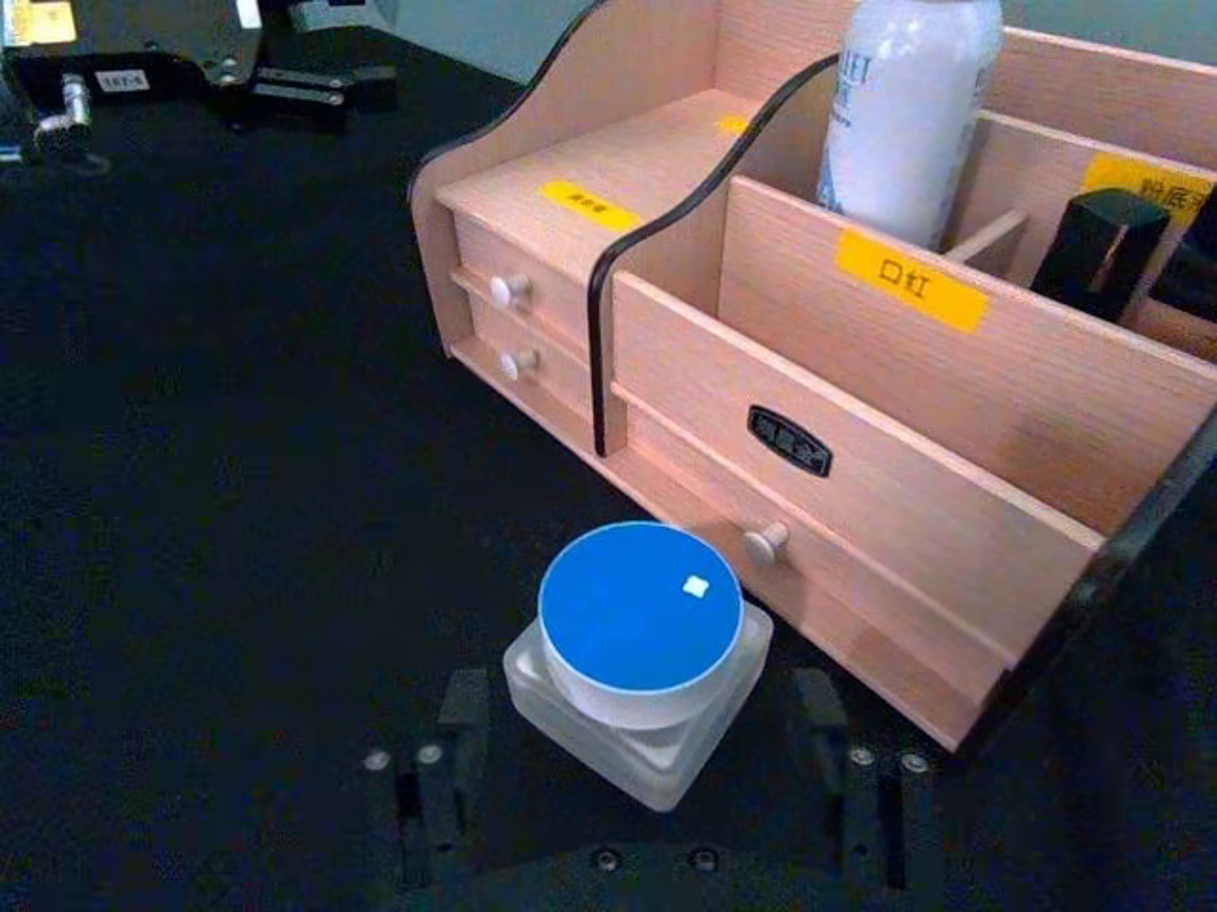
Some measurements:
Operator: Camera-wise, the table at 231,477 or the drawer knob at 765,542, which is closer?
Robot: the drawer knob
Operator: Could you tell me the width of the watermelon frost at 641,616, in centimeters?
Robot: 6.7 cm
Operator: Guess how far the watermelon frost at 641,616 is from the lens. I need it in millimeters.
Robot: 194 mm
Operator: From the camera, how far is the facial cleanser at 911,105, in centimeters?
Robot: 21.7 cm
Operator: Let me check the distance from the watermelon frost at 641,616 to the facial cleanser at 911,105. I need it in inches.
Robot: 6.5 in
